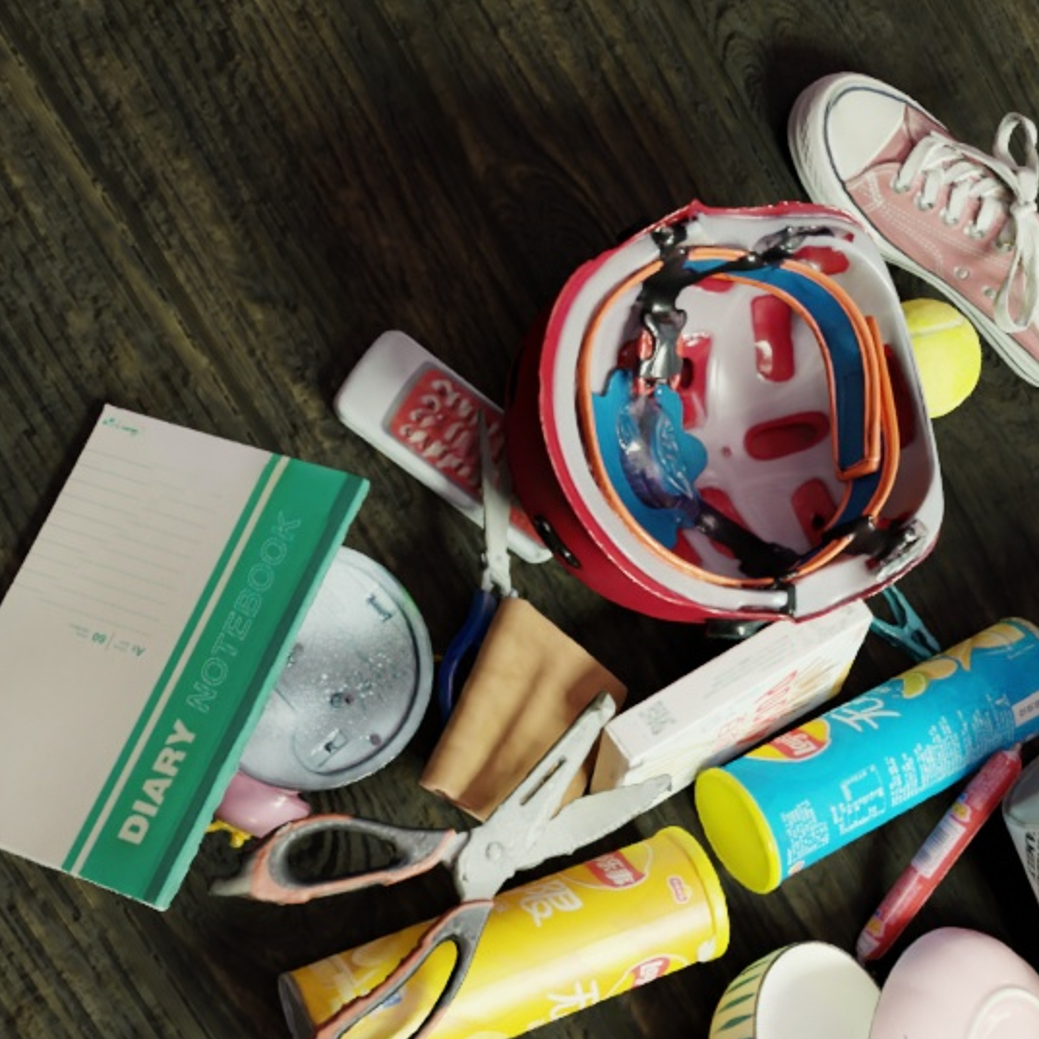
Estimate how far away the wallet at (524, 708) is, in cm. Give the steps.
Edge pixels: (573, 639), (441, 797)
Real span ≈ 10.2 cm
Apparent span = √((573 - 441)² + (797 - 639)²) = 206 px
Focal length ≈ 1780 px
Depth = focal length · real span / apparent span = 1780 · 10.2 / 206 = 88.1 cm
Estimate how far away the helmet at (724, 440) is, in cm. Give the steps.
Edge pixels: (508, 413), (929, 413)
Real span ≈ 21.0 cm
Apparent span = 929 - 508 = 421 px
Depth = focal length · real span / apparent span = 1780 · 21.0 / 421 = 88.8 cm
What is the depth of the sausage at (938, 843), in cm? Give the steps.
Edge pixels: (1018, 746), (859, 961)
Real span ≈ 14.7 cm
Apparent span = √((1018 - 859)² + (961 - 746)²) = 267 px
Depth = focal length · real span / apparent span = 1780 · 14.7 / 267 = 98.0 cm
